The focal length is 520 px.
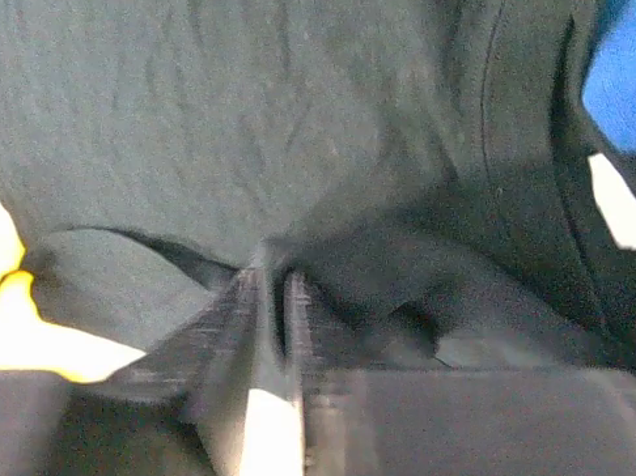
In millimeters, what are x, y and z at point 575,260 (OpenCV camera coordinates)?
(89, 8, 183)

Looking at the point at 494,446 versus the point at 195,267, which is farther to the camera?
the point at 195,267

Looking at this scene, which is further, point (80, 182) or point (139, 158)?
point (80, 182)

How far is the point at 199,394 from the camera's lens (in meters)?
0.086

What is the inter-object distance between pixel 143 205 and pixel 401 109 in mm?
233

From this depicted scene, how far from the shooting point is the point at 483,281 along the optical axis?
0.202 m

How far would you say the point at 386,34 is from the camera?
0.650ft

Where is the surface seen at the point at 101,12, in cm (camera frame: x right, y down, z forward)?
(-13.5, -14.1, 30.7)

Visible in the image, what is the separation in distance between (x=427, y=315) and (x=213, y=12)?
0.177 m

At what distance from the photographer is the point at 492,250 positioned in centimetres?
20.4

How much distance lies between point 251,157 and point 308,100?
55 mm

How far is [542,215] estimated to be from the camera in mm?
185

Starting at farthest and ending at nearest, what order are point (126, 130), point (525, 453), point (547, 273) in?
1. point (126, 130)
2. point (547, 273)
3. point (525, 453)

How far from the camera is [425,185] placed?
0.709 ft

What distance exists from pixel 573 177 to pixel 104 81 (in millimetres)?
296

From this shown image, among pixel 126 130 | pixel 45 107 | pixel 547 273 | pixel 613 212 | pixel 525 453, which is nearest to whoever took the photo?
pixel 525 453

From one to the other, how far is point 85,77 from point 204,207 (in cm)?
13.5

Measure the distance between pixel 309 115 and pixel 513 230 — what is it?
0.342ft

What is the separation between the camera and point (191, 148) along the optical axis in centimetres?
30.7

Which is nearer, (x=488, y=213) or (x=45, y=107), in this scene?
(x=488, y=213)

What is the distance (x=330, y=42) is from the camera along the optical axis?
21.5cm

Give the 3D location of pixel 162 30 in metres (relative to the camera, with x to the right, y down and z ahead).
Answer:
(-0.087, -0.116, 0.279)

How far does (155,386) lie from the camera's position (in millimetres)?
67
